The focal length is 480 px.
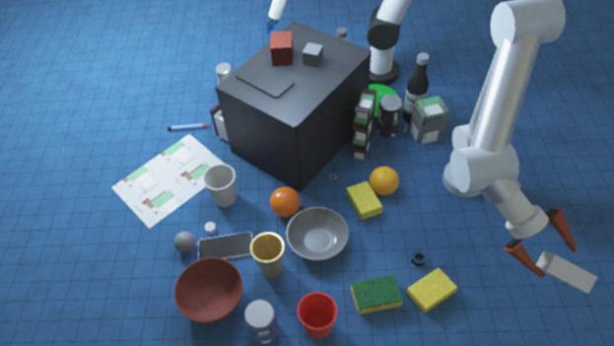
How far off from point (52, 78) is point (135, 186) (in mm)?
687

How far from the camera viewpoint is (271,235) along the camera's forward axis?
1.175m

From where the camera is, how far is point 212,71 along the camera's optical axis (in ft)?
5.699

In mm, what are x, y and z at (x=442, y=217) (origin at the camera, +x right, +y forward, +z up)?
(356, 1309, -119)

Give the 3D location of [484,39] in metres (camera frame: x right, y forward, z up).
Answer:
(0.618, 1.766, 0.464)

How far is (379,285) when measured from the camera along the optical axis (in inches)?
45.51

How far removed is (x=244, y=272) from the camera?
1.225m

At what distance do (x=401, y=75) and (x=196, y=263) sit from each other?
0.948 metres

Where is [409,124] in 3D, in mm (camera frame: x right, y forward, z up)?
(314, 1526, 147)

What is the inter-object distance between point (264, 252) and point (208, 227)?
187 millimetres

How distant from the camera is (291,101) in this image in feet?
4.040

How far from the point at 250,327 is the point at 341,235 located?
1.151ft

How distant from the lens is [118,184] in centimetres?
142.4

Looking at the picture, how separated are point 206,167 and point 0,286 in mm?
649

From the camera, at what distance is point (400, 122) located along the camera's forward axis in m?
1.533

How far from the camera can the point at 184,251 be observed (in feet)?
4.065

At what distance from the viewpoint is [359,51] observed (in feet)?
4.396
